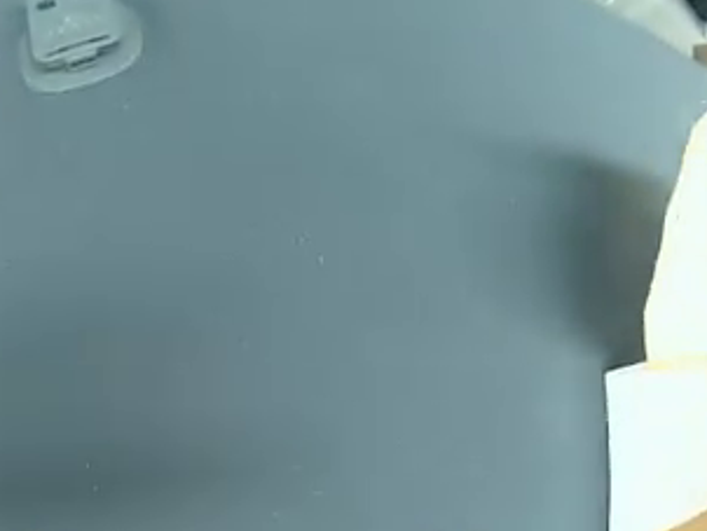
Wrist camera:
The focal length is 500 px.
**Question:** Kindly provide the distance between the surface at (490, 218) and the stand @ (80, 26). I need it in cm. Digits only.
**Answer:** 29.5

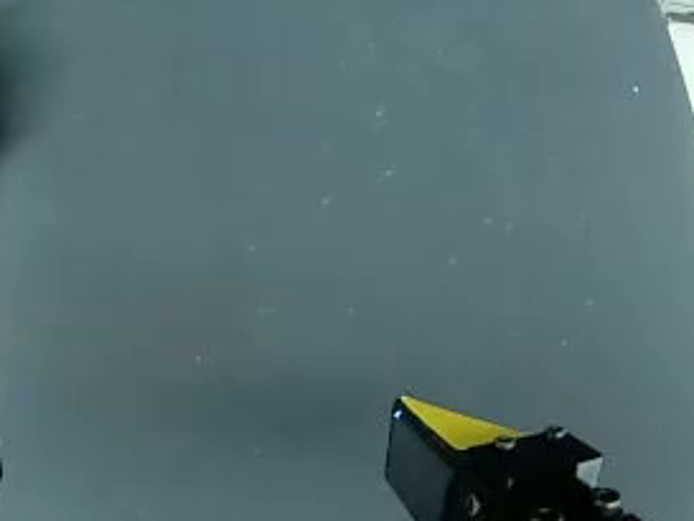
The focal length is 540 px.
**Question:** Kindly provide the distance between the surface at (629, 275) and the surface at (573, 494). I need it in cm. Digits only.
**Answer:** 24.2

